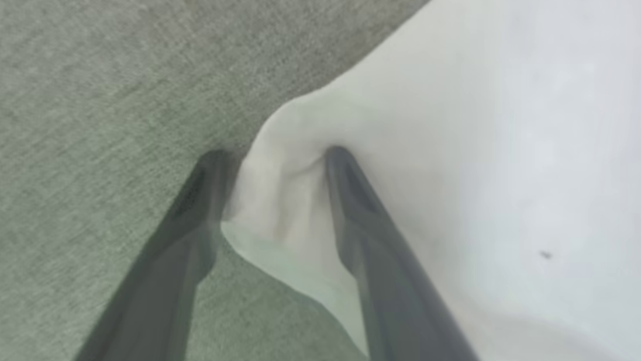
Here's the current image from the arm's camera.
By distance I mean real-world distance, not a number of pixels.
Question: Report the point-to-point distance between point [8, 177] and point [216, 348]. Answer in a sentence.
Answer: I get 6.7 centimeters.

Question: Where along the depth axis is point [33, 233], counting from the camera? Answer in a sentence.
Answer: The depth is 8.9 centimeters.

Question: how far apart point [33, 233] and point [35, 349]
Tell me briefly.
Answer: roughly 3.7 centimeters

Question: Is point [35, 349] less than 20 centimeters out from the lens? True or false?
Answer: true

